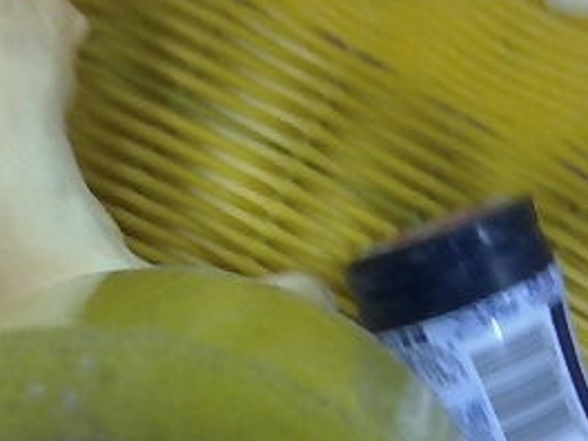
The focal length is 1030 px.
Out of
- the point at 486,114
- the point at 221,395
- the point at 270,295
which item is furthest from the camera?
the point at 486,114

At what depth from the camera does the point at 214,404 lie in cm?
12.1

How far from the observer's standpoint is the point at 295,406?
4.79 inches

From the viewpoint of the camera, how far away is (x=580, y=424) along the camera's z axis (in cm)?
22.5

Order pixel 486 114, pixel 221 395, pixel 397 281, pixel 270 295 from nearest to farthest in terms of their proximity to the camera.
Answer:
1. pixel 221 395
2. pixel 270 295
3. pixel 397 281
4. pixel 486 114

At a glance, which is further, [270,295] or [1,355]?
[270,295]

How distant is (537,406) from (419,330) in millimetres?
31

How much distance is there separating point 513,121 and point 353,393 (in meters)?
0.140

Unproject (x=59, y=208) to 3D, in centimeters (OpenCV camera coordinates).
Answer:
(-5.2, -0.3, 23.6)

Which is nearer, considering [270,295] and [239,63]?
[270,295]

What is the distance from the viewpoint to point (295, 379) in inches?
4.85

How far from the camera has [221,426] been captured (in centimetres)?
12.1

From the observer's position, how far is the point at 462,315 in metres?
0.221

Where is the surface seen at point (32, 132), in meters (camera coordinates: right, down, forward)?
(-0.058, -0.019, 0.236)

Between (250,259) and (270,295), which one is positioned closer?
(270,295)

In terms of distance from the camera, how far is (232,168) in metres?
0.266

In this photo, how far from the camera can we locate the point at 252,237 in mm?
266

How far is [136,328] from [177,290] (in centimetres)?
2.2

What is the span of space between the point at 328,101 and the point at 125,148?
5.2 centimetres

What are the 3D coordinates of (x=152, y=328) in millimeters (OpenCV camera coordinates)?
(-17, 13, 125)

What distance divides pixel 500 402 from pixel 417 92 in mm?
85

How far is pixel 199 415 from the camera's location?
12.1 centimetres

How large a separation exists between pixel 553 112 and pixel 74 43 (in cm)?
11.3
